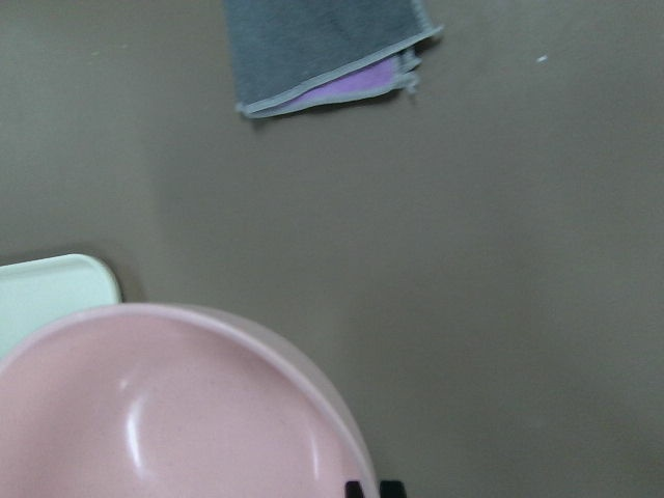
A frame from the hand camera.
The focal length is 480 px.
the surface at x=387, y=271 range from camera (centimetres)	31
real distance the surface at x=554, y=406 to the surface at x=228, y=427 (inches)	8
